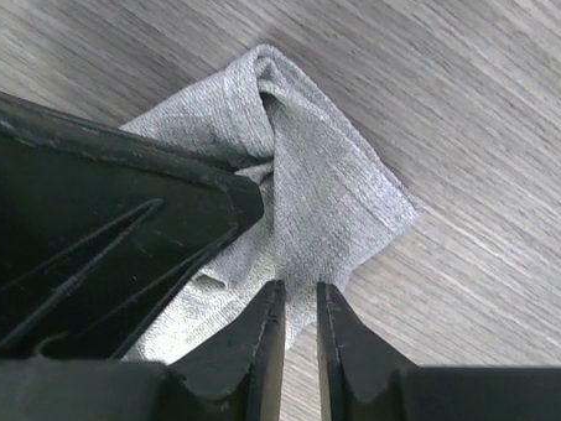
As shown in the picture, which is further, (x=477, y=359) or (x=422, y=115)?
(x=477, y=359)

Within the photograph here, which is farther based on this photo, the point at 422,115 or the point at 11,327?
the point at 422,115

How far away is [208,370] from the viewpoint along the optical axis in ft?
0.254

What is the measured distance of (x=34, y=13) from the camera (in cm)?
15.9

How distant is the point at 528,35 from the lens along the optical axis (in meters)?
0.146

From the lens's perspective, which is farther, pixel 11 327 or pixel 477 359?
pixel 477 359

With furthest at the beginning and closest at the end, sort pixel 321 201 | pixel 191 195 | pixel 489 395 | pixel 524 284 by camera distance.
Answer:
pixel 524 284 > pixel 321 201 > pixel 191 195 > pixel 489 395

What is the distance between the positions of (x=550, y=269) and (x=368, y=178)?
0.078 metres

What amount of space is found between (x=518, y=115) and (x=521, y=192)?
2.6cm

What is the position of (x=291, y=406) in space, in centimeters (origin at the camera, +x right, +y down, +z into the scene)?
(0.5, 8.1, 19.6)

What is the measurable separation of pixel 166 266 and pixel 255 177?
0.130 feet

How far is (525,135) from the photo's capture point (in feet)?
0.507

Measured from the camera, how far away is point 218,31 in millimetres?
155

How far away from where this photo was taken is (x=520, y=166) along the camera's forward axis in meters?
0.158

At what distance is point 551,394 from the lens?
1.26 inches

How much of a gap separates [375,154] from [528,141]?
0.050 meters

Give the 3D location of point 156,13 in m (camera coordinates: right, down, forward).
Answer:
(-0.038, -0.061, 0.156)

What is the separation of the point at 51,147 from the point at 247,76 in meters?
0.062

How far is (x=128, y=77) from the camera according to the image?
162mm

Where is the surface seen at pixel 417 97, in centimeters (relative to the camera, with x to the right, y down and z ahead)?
(4.4, -3.6, 15.5)

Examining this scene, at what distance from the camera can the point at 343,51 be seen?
0.502ft

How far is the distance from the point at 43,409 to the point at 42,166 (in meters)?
0.074

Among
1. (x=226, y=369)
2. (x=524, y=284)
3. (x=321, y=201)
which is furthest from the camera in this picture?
(x=524, y=284)
